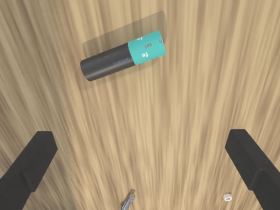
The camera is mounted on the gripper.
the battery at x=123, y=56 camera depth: 13.2 cm
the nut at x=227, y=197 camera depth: 25.4 cm
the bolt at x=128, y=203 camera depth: 25.1 cm
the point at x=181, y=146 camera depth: 20.6 cm
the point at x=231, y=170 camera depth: 23.0 cm
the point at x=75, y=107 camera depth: 17.6 cm
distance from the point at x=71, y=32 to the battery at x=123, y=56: 4.7 cm
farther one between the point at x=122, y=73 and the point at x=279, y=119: The point at x=279, y=119
